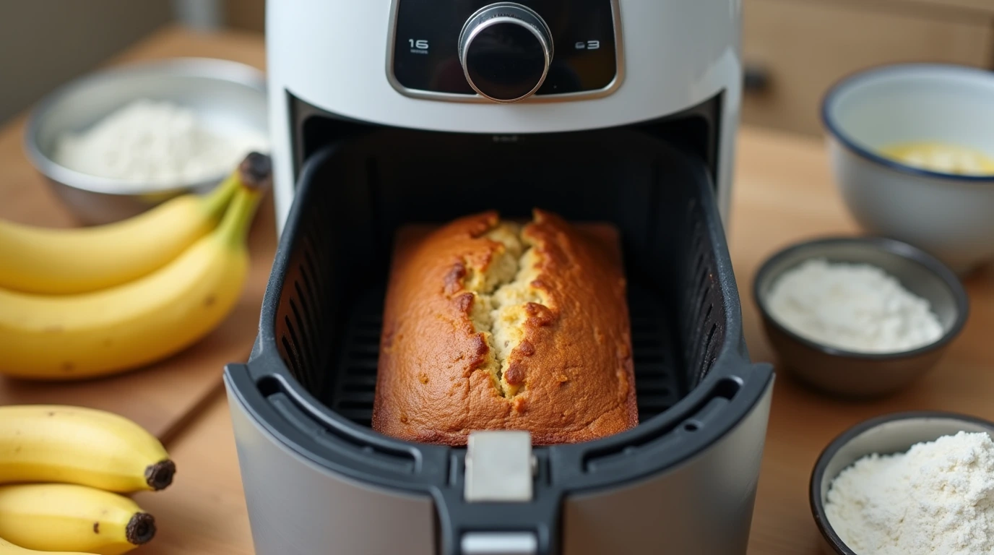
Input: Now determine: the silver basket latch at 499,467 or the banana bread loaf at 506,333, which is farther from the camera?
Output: the banana bread loaf
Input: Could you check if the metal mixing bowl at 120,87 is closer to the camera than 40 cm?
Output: no
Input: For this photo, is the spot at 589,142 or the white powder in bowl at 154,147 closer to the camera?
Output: the spot at 589,142
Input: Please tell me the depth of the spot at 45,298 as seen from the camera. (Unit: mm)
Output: 731 mm
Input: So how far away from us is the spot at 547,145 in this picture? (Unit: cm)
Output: 70.0 cm
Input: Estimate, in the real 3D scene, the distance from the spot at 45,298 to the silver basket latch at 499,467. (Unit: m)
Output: 0.340 m
